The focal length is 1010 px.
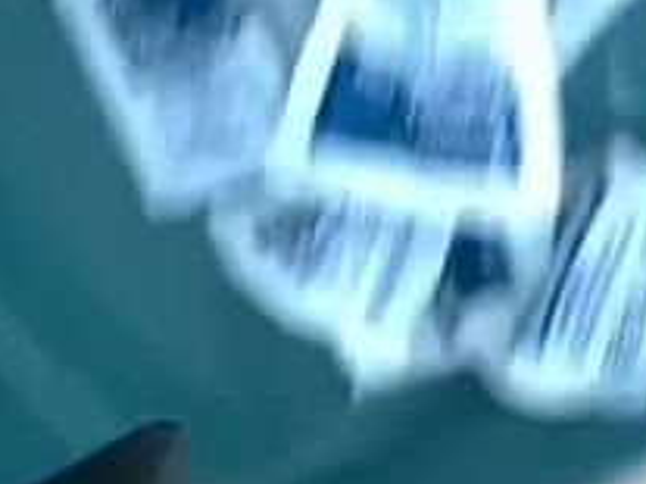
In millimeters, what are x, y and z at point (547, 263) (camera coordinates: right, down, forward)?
(42, 4, 188)

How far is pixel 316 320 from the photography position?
0.183 meters

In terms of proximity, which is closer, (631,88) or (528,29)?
(528,29)

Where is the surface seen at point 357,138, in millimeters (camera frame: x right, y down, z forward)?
(6, -17, 172)

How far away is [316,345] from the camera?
0.668 ft

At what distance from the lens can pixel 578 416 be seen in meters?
0.182

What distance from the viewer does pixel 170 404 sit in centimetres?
20.8

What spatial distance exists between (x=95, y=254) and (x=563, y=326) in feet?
0.299

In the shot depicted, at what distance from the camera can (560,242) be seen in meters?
0.187

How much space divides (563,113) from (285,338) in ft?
0.228

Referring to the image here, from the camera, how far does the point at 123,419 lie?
209 mm

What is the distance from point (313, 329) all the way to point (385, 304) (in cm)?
2.4

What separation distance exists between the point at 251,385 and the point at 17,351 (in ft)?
0.156

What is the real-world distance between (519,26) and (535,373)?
0.214ft

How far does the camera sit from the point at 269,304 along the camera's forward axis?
0.661 ft

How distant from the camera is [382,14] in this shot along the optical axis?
0.167m

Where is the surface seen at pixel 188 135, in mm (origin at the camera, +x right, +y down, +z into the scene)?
(-25, -19, 188)

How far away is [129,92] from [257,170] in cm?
2.8

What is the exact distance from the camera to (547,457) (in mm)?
178
